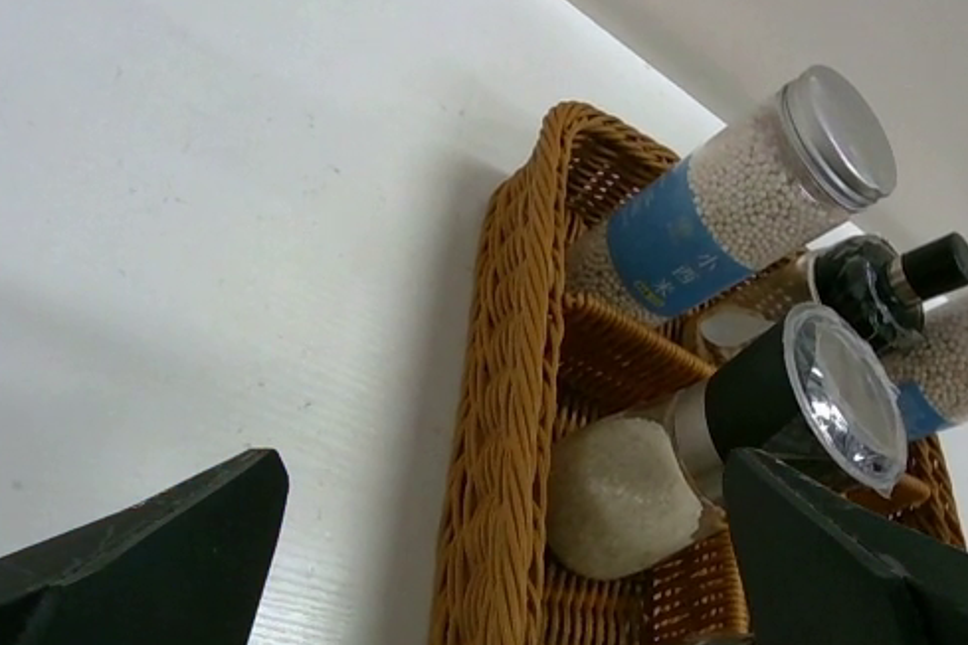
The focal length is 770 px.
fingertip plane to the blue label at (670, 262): 6.6 inches
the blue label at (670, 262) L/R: right
